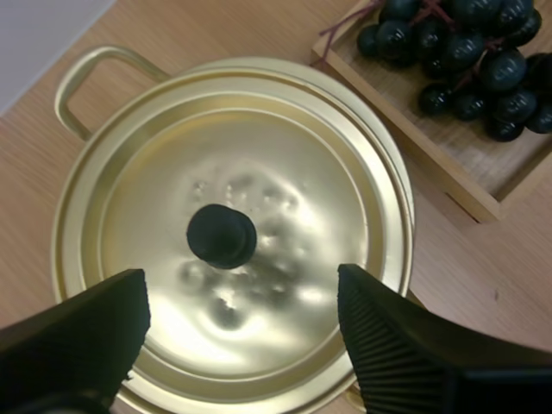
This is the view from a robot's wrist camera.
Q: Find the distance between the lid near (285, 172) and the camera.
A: I'd say 17 cm.
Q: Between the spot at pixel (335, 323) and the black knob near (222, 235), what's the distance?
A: It comes to 7 cm.
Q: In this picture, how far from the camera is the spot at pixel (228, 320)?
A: About 16 cm.
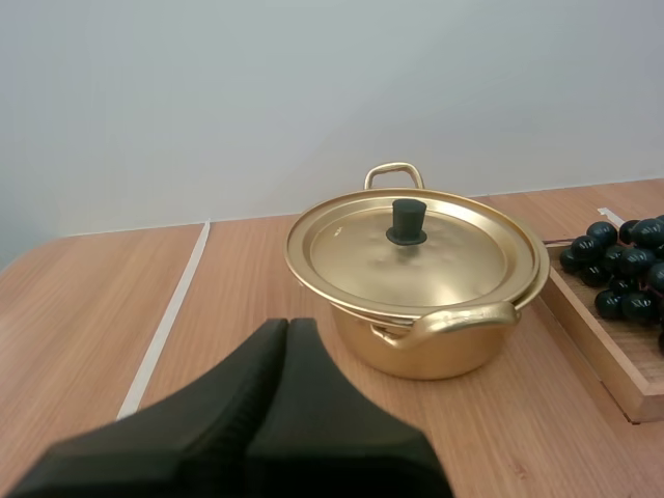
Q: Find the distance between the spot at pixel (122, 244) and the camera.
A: I'd say 47 cm.
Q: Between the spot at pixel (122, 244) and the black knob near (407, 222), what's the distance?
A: It comes to 36 cm.
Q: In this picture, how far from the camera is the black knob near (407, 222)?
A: About 27 cm.
